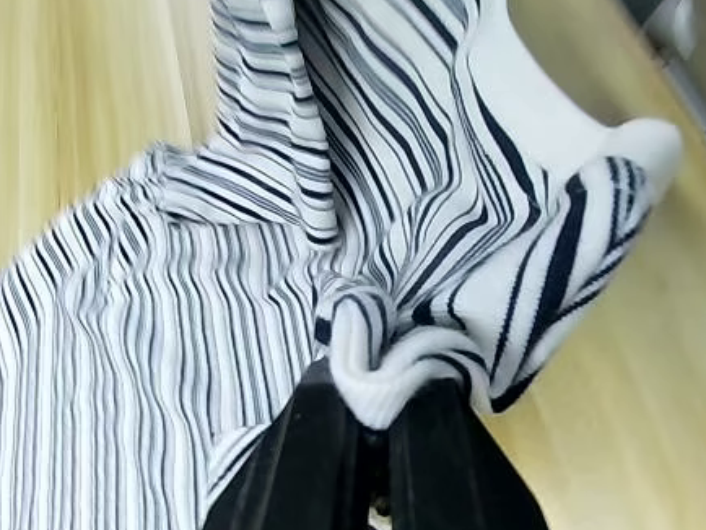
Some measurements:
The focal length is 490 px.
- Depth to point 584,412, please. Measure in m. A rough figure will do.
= 0.17
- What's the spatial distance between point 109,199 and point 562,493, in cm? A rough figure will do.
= 28
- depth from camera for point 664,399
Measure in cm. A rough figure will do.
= 16
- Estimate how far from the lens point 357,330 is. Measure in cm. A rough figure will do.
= 8
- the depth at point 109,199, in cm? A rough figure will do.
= 30
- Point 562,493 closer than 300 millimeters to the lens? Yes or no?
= yes
